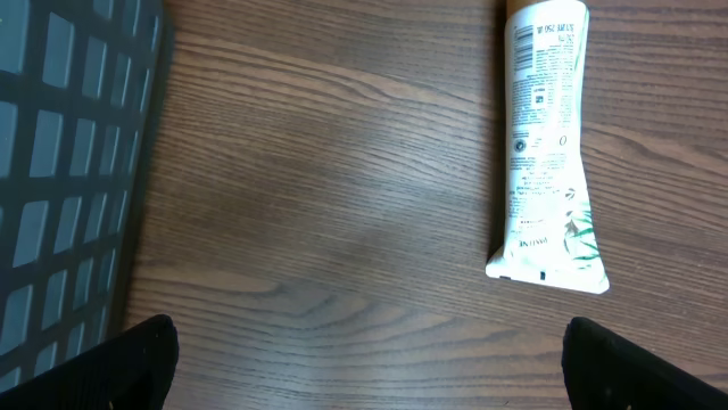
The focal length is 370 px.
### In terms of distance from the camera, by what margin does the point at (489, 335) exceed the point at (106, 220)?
6.9 cm

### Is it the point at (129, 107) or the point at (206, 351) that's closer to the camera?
The point at (129, 107)

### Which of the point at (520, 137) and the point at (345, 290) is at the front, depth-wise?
The point at (520, 137)

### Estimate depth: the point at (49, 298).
17.3 cm

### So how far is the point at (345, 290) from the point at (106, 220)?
16.0 cm

